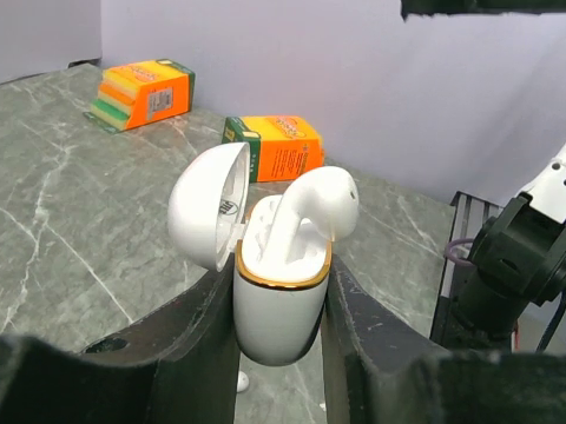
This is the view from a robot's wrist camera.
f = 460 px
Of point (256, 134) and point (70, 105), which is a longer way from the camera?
point (70, 105)
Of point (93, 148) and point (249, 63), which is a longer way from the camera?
point (249, 63)
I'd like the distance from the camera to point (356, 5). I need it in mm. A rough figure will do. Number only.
673
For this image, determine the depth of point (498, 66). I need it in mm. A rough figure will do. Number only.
633
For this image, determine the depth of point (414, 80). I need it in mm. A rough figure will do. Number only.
689
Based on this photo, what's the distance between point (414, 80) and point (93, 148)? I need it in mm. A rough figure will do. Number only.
473
